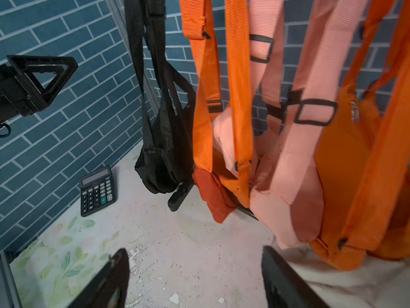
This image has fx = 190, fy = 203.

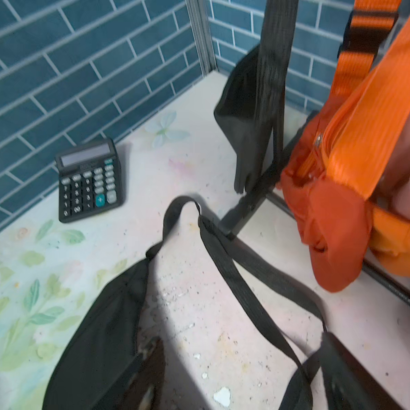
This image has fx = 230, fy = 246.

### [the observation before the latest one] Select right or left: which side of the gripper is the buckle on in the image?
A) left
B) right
B

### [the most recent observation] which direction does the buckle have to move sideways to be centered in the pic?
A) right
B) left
B

